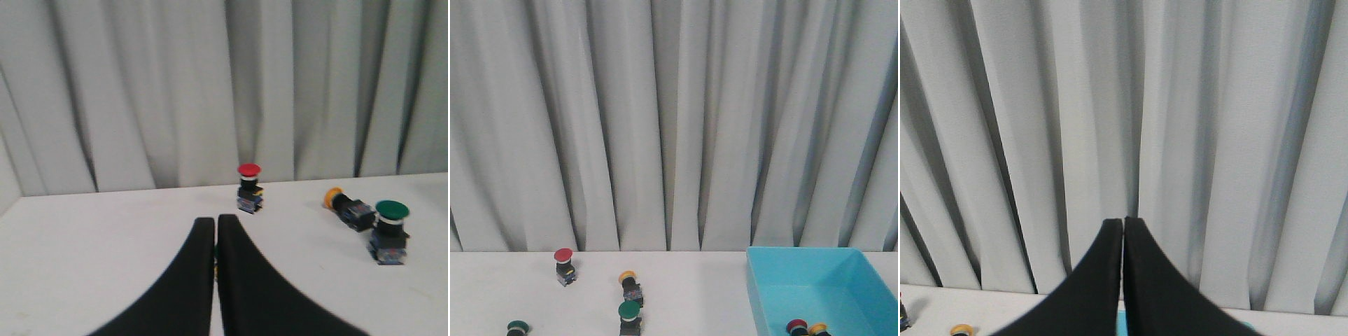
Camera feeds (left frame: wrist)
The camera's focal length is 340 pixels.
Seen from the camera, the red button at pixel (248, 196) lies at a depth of 565 millimetres.
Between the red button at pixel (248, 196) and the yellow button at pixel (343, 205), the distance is 147 millimetres.
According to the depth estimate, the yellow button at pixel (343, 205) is 528 millimetres from the camera.
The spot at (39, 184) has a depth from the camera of 672 millimetres.
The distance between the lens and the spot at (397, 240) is 428 millimetres.
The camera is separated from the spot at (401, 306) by 376 millimetres.
